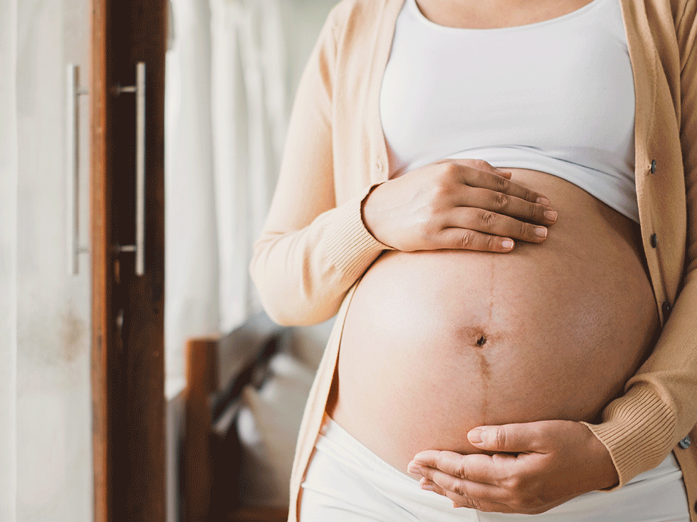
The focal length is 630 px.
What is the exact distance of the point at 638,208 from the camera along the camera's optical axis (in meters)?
0.74

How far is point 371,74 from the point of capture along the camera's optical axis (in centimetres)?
82

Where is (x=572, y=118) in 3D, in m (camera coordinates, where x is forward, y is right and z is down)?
(0.74, 0.26, -0.17)

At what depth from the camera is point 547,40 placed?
76 centimetres

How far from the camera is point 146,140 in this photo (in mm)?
1231

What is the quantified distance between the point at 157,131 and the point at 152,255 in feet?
0.79

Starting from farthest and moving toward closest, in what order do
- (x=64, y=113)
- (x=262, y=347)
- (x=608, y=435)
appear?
(x=262, y=347) > (x=64, y=113) > (x=608, y=435)

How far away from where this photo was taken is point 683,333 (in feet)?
2.24

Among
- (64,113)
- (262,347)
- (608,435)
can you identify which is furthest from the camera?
(262,347)

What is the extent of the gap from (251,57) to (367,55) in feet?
7.69

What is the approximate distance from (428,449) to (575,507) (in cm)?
17

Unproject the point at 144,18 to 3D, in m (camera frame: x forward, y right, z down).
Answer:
(1.20, -0.38, -0.46)

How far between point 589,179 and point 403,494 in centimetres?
43

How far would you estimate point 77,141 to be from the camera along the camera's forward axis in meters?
1.10

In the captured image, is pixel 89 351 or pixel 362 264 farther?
pixel 89 351

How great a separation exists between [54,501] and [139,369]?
267mm

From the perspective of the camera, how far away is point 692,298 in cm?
71

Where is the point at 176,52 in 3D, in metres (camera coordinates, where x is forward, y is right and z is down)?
(2.06, -0.56, -0.68)

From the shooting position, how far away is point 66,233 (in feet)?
3.60

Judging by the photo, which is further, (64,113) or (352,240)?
(64,113)

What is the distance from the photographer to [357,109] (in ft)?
2.73

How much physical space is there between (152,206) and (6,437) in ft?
1.57
